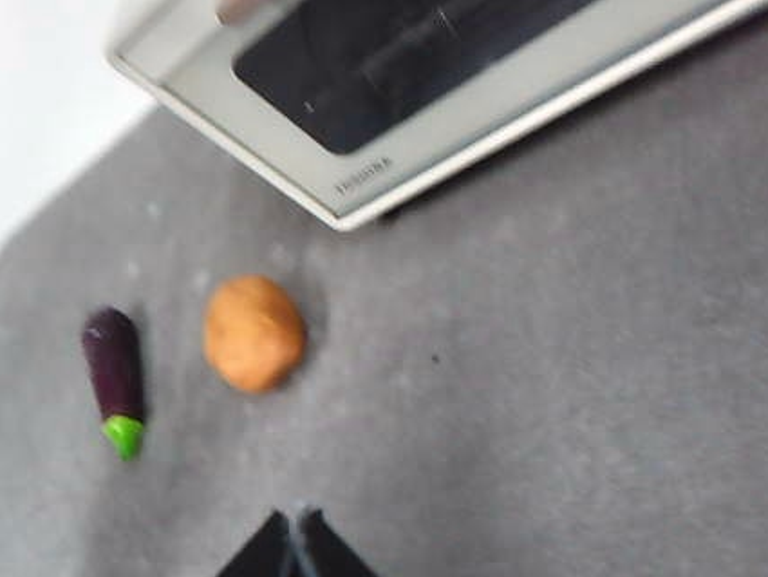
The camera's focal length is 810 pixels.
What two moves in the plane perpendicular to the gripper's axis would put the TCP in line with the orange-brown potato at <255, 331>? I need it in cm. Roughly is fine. It's 3 centimeters to the left and 8 centimeters down.
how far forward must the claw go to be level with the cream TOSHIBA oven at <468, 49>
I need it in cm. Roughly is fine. Looks like 30 centimeters.
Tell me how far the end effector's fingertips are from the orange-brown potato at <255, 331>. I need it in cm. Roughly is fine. The gap is 36 centimeters.
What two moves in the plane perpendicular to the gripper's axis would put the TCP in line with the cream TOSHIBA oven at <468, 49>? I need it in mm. The in-plane displacement from the gripper axis to the cream TOSHIBA oven at <468, 49> amounts to 80 millimeters to the right and 75 millimeters up.
